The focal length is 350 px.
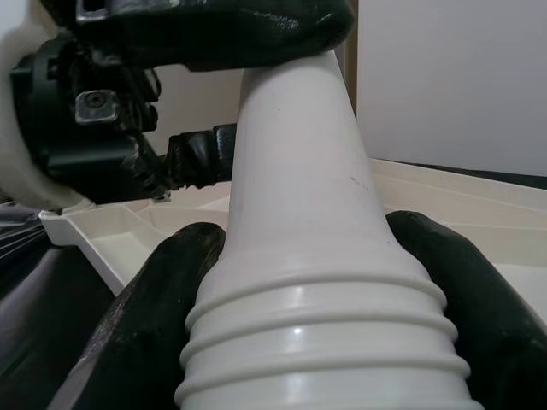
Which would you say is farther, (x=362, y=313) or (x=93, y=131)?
(x=93, y=131)

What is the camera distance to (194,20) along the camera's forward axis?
7.4cm

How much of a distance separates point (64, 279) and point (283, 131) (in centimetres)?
31.9

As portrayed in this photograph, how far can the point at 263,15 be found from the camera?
73 millimetres

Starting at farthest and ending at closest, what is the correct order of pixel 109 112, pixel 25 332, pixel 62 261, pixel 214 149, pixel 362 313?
pixel 62 261 > pixel 25 332 > pixel 214 149 > pixel 109 112 > pixel 362 313

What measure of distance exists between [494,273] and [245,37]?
0.069 metres

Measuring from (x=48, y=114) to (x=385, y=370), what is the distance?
0.322 feet

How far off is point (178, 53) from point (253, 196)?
0.136 ft

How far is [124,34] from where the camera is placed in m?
0.079

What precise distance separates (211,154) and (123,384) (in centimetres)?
8.0

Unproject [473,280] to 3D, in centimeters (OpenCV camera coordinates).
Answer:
(3.6, 1.4, 6.2)

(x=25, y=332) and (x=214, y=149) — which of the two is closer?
(x=214, y=149)

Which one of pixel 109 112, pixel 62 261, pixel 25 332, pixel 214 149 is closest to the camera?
pixel 109 112

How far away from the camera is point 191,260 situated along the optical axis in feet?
0.230

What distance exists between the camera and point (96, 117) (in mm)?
91

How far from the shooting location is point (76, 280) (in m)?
0.311

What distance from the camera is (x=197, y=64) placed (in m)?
0.084

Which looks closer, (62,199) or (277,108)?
(277,108)

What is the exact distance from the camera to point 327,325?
0.057 meters

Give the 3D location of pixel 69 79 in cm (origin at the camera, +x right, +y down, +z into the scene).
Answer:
(-5.5, -3.3, 9.3)

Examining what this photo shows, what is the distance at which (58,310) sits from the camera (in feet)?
0.883

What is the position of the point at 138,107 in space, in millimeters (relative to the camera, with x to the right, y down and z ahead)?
(-41, -29, 106)

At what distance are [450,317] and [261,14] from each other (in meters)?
0.070
